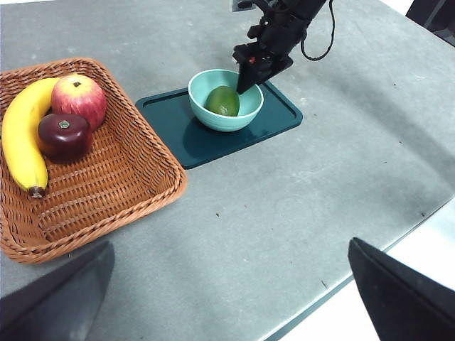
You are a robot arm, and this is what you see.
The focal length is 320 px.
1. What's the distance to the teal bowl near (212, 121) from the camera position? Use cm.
48.4
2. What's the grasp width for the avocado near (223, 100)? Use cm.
5.1
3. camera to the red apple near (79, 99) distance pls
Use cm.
41.7
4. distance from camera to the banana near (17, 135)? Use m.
0.390
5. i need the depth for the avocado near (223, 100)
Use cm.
50.1
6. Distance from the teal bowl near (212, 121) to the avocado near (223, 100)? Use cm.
4.3
